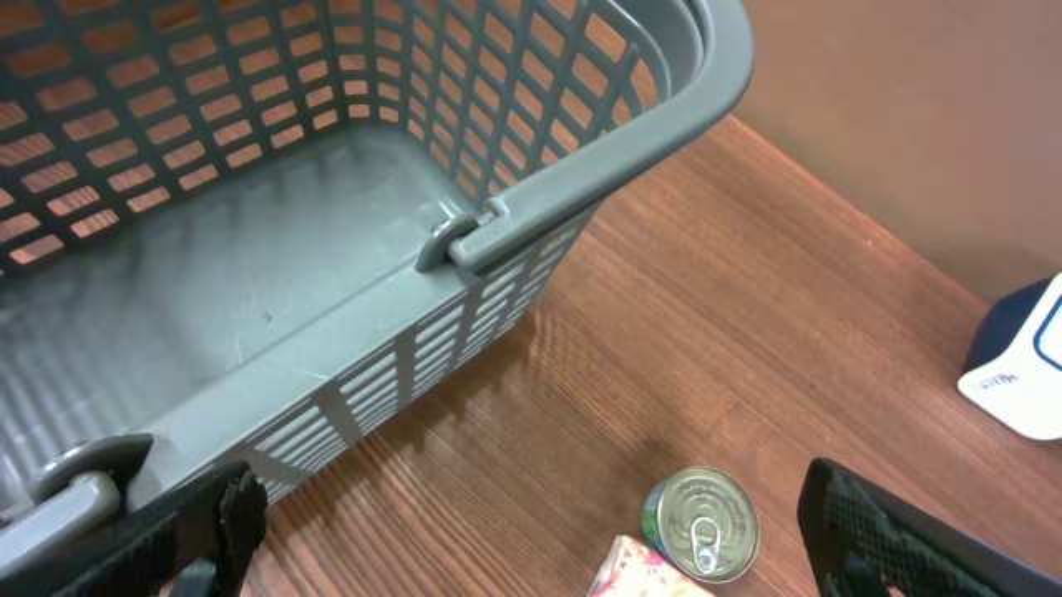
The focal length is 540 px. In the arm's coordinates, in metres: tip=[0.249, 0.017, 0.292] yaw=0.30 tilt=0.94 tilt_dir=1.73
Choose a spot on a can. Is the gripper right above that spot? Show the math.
Can: at (699, 513)
Going straight down, the gripper lands at: (445, 550)
Offset right in the picture ≈ 0.172 m
Offset up in the picture ≈ 0.023 m
Picture right, in the arm's axes = (cos(yaw), sin(yaw)) = (cos(0.30), sin(0.30)) = (0.955, 0.296)
Picture up, in the arm's axes = (-sin(yaw), cos(yaw)) = (-0.296, 0.955)
Move = offset right × picture right + offset up × picture up = 0.172 × (0.955, 0.296) + 0.023 × (-0.296, 0.955) = (0.157, 0.073) m
Target = tip + move = (0.249, 0.017) + (0.157, 0.073) = (0.406, 0.090) m
Distance to move = √(0.157² + 0.073²) = 0.173 m
Lined up (within 0.02 m)? 0.173 ≥ 0.02, so no
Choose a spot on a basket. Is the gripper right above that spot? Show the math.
Basket: at (311, 174)
Going straight down, the gripper lands at: (445, 550)
Offset right in the picture ≈ -0.131 m
Offset up in the picture ≈ 0.274 m
Picture right, in the arm's axes = (cos(yaw), sin(yaw)) = (cos(0.30), sin(0.30)) = (0.955, 0.296)
Picture up, in the arm's axes = (-sin(yaw), cos(yaw)) = (-0.296, 0.955)
Move = offset right × picture right + offset up × picture up = -0.131 × (0.955, 0.296) + 0.274 × (-0.296, 0.955) = (-0.206, 0.223) m
Target = tip + move = (0.249, 0.017) + (-0.206, 0.223) = (0.043, 0.240) m
Distance to move = √((-0.206)² + 0.223²) = 0.304 m
Lined up (within 0.02 m)? 0.304 ≥ 0.02, so no
